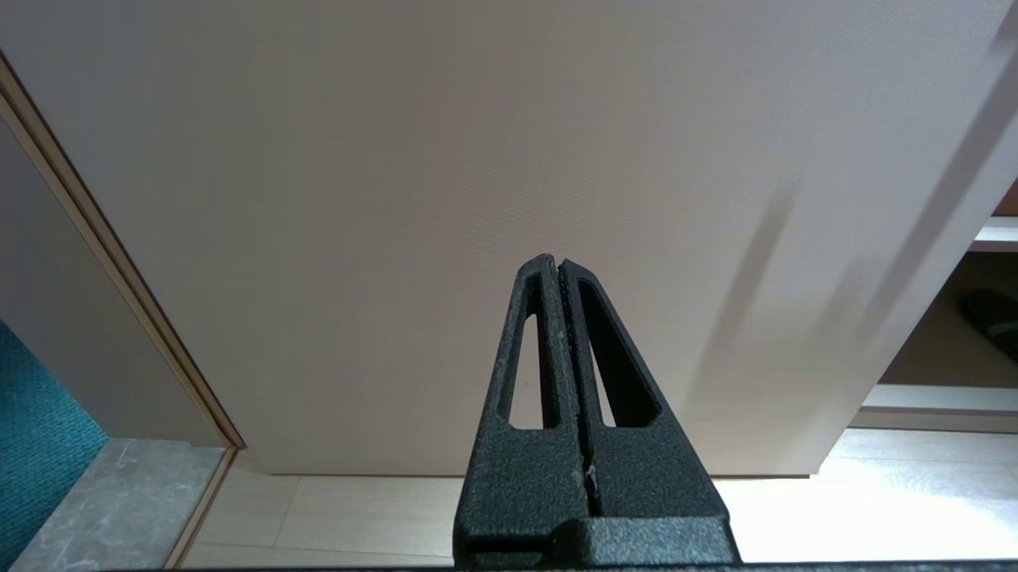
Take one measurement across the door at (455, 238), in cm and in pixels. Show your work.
Real size: about 92.8 cm
Edges: (121, 238), (971, 238)
Size in pixels = 971 - 121 = 850 px
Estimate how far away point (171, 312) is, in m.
0.651
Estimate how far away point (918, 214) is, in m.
0.528
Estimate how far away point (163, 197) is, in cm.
54.3
